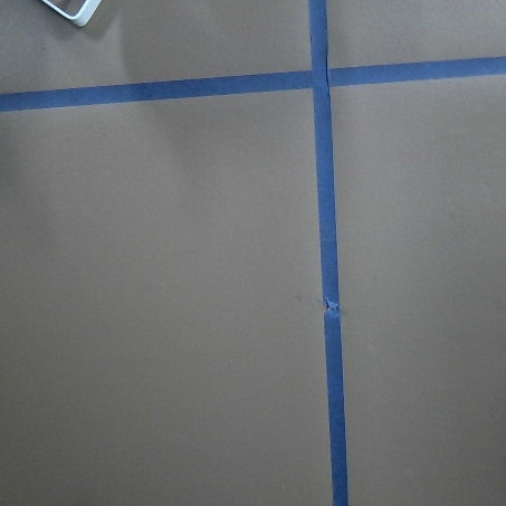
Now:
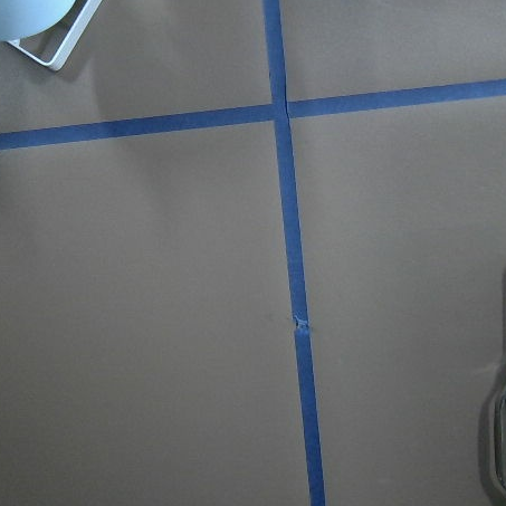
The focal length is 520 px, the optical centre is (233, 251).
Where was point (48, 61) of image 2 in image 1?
[73, 15]
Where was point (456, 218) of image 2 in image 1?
[501, 200]
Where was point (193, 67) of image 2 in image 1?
[229, 27]
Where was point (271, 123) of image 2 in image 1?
[310, 91]
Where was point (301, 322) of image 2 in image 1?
[331, 304]
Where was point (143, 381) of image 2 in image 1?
[163, 361]
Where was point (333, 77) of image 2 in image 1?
[378, 44]
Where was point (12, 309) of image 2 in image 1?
[27, 281]
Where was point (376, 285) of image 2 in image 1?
[413, 268]
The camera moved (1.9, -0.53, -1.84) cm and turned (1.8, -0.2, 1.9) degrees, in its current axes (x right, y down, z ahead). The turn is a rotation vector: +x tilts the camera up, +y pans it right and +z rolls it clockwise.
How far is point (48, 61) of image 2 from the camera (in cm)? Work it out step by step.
In image 1: (73, 15)
Lens distortion: small
With the camera's turn undone = (73, 15) rotated by (-1.8, 0.2, -1.9) degrees = (70, 40)
Parallax in x = 70 - 48 = 22 px
Pixels from centre = 70 - 233 = -163 px
Depth = (focal length * move right - pixels from centre * move ahead) / parallax = (520 * 1.9 - (-163) * (-1.84)) / 22 = (988 - 299.92) / 22 = 688.08 / 22 = 31.3 cm
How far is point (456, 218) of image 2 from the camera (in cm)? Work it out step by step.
In image 1: (501, 200)
Lens distortion: small
With the camera's turn undone = (501, 200) rotated by (-1.8, 0.2, -1.9) degrees = (501, 208)
Parallax in x = 501 - 456 = 45 px
Pixels from centre = 501 - 233 = 268 px
Depth = (focal length * move right - pixels from centre * move ahead) / parallax = (520 * 1.9 - 268 * (-1.84)) / 45 = (988 - (-493.12)) / 45 = 1481.12 / 45 = 32.9 cm
